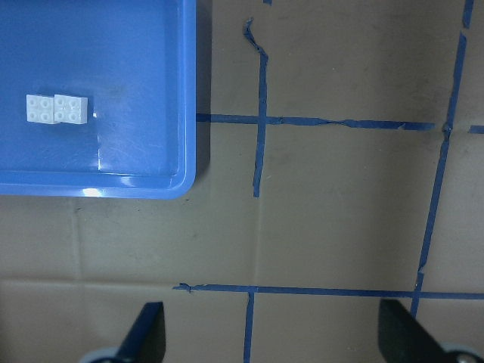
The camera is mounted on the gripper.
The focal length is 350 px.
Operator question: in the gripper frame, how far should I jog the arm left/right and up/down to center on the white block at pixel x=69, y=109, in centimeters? Move 22.0 cm left and 11.5 cm up.
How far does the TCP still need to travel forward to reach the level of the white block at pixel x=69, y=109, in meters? The white block at pixel x=69, y=109: 0.273 m.
